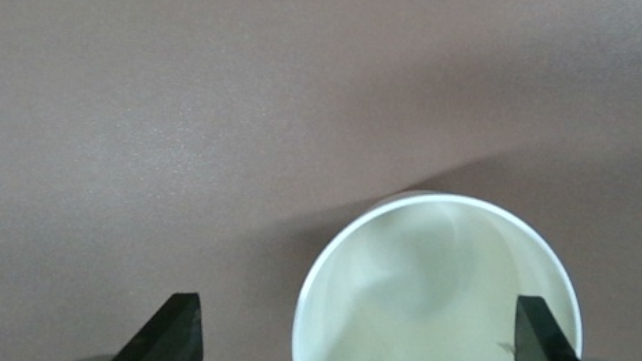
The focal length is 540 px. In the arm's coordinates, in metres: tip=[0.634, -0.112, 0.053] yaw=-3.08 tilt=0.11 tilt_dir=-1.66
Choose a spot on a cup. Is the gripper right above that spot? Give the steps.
Cup: pixel (404, 329)
Where the gripper would land: (364, 279)
Offset right in the picture ≈ 0.016 m
Offset up in the picture ≈ -0.018 m
Picture right, in the arm's axes = (cos(yaw), sin(yaw)) = (cos(-3.08), sin(-3.08)) = (-0.998, -0.062)
Picture up, in the arm's axes = (-sin(yaw), cos(yaw)) = (0.062, -0.998)
Move = offset right × picture right + offset up × picture up = 0.016 × (-0.998, -0.062) + (-0.018) × (0.062, -0.998) = (-0.017, 0.017) m
Target = tip + move = (0.634, -0.112) + (-0.017, 0.017) = (0.617, -0.095) m
Distance to move = √((-0.017)² + 0.017²) = 0.024 m
Lined up (within 0.02 m)? 0.024 ≥ 0.02, so no
